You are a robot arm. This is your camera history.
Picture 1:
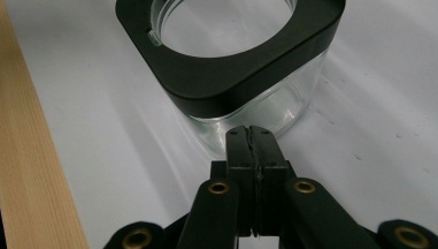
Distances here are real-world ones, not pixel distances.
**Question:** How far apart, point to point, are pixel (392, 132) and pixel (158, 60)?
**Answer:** A string stretched from pixel (392, 132) to pixel (158, 60) would measure 140 mm.

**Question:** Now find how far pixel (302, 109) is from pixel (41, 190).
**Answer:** Going straight from pixel (41, 190) to pixel (302, 109) covers 183 mm.

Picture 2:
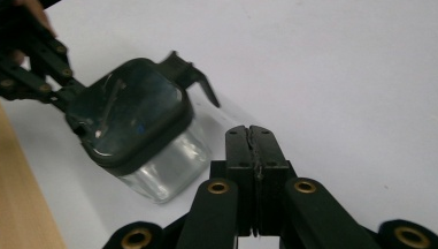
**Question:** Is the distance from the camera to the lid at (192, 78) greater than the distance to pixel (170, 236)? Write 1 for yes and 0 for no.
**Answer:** 1

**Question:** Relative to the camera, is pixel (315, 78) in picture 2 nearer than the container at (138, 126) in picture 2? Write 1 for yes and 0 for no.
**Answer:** 0

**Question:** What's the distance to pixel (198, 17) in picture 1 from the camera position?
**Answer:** The z-distance from the camera to pixel (198, 17) in picture 1 is 208 mm.

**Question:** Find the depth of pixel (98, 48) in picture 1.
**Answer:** From the lens, pixel (98, 48) in picture 1 is about 211 mm away.

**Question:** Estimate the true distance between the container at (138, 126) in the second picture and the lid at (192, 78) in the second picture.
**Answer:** The distance separating the container at (138, 126) in the second picture and the lid at (192, 78) in the second picture is roughly 61 mm.

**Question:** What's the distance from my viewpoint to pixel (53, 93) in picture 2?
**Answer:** The depth at pixel (53, 93) in picture 2 is 203 mm.

